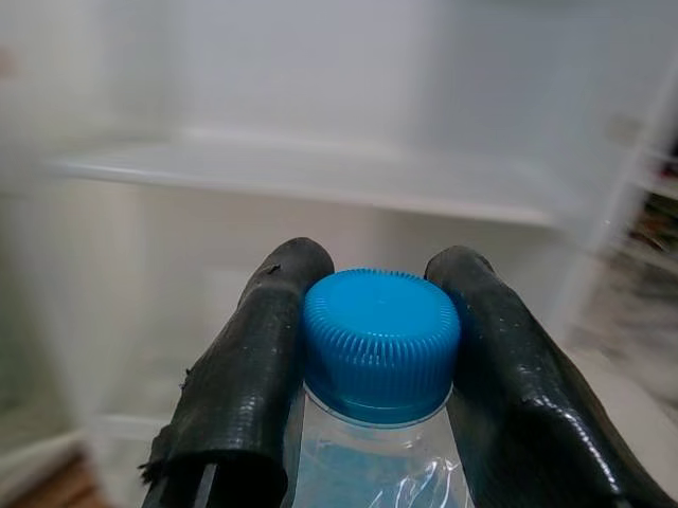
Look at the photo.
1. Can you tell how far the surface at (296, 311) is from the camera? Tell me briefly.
Roughly 72 mm from the viewpoint.
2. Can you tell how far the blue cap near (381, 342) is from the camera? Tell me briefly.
Roughly 67 mm from the viewpoint.
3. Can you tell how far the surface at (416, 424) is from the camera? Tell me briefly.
Roughly 74 mm from the viewpoint.
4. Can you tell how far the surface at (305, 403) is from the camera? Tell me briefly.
Roughly 73 mm from the viewpoint.
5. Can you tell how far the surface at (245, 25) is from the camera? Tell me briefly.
Roughly 268 mm from the viewpoint.
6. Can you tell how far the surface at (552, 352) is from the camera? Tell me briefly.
Roughly 61 mm from the viewpoint.
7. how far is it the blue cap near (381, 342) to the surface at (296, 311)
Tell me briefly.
Around 15 mm.
